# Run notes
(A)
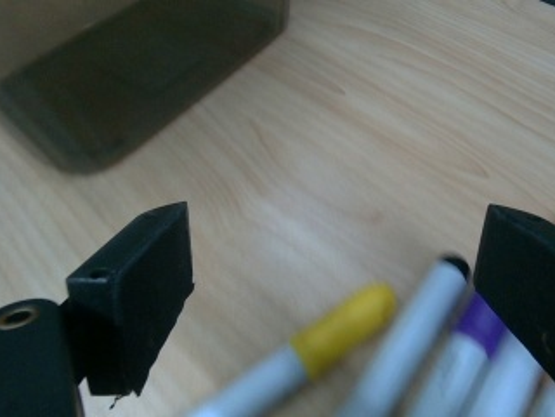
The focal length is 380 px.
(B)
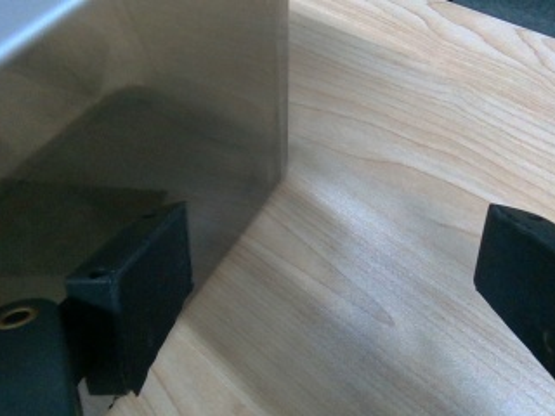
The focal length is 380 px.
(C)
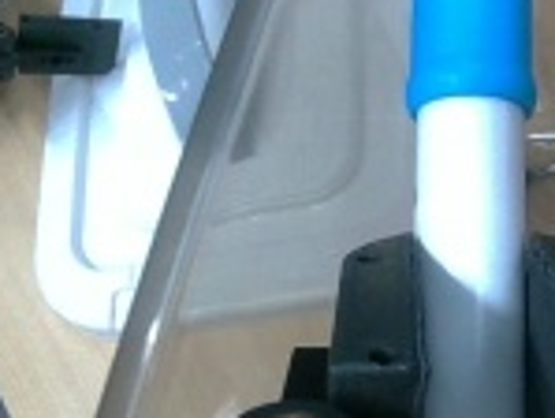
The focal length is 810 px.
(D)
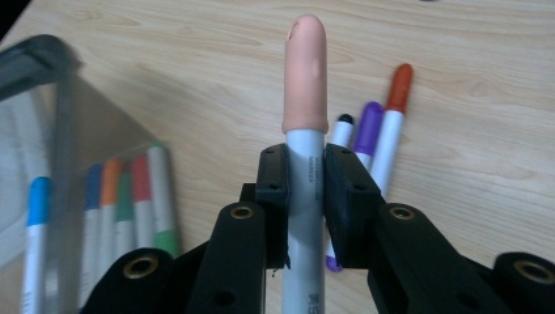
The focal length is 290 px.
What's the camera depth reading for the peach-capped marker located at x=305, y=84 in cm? The peach-capped marker located at x=305, y=84 sits about 10.1 centimeters away.
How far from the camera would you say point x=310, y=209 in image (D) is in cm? Point x=310, y=209 in image (D) sits about 9.5 centimeters away.
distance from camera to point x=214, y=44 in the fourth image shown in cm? I'd say 31.5 centimeters.
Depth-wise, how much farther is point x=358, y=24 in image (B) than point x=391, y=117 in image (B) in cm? It's 4.2 centimeters deeper.
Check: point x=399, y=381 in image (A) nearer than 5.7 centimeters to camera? No
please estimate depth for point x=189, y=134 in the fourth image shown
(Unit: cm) Roughly 28.3 centimeters.
